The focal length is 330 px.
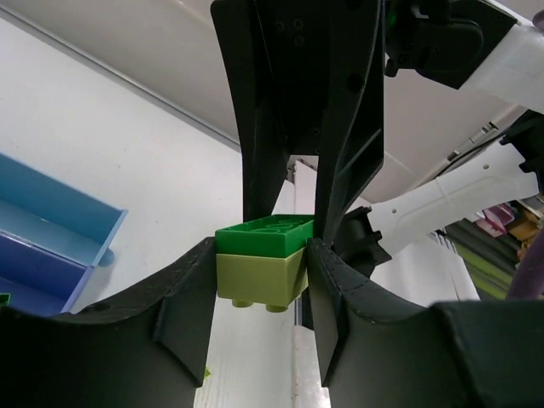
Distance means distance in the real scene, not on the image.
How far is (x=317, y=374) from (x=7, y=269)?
37.7 cm

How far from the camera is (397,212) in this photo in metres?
0.442

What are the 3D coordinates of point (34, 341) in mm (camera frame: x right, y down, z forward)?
(-30, 18, 42)

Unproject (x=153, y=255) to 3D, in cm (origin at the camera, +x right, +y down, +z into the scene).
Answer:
(-14.9, 6.4, 41.6)

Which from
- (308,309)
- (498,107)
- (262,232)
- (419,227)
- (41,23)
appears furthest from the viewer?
(498,107)

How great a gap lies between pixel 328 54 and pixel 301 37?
0.053 feet

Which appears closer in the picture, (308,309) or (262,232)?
(262,232)

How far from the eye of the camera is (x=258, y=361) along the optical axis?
41.2cm

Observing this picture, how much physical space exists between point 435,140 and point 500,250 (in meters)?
3.666

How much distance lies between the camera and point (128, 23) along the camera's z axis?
0.579 meters

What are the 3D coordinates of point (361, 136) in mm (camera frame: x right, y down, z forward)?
(49, -37, 182)

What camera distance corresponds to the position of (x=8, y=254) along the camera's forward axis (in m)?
0.283

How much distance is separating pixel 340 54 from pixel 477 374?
0.143m

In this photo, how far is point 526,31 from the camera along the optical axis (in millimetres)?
237

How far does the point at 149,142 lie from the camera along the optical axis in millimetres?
531

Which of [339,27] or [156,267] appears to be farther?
[156,267]

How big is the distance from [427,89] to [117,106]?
22.24 inches

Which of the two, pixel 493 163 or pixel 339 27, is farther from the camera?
pixel 493 163

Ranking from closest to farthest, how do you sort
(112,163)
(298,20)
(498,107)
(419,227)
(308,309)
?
(298,20) → (419,227) → (112,163) → (308,309) → (498,107)

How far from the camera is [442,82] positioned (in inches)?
9.85

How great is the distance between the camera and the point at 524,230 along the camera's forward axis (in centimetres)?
373.9

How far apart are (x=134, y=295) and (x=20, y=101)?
1.595 ft

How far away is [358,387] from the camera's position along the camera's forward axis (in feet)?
0.218
